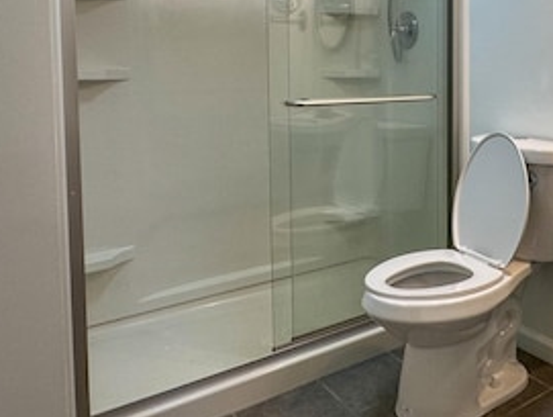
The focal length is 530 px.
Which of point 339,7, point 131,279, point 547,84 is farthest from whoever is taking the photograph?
point 131,279

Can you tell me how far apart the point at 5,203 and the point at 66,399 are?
1.80 feet

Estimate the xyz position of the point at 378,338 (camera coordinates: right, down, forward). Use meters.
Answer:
(0.42, 0.48, 2.14)

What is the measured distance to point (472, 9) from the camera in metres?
1.96

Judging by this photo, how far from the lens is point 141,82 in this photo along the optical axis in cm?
245

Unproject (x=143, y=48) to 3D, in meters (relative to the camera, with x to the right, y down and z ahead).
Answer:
(-0.55, -0.72, 2.41)

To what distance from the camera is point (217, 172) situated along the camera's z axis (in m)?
2.66

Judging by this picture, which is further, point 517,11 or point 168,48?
point 168,48

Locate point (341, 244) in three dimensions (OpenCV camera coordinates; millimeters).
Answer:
(299, 137, 2334)

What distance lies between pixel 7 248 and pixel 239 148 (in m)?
1.29

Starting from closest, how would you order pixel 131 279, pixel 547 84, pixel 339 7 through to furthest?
pixel 547 84
pixel 339 7
pixel 131 279

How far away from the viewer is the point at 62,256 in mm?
1588

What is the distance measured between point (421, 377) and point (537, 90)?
105cm

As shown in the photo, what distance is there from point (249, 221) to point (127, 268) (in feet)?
1.80

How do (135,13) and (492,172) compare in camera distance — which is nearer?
(492,172)

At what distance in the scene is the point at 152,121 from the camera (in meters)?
2.51

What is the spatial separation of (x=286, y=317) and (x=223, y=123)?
974mm

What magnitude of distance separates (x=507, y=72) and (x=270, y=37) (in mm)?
1006

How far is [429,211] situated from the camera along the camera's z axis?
2.38 meters

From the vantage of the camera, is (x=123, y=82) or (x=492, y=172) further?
(x=123, y=82)

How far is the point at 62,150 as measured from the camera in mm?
1541

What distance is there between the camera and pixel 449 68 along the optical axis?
6.95 ft

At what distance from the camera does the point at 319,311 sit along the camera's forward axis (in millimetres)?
2208
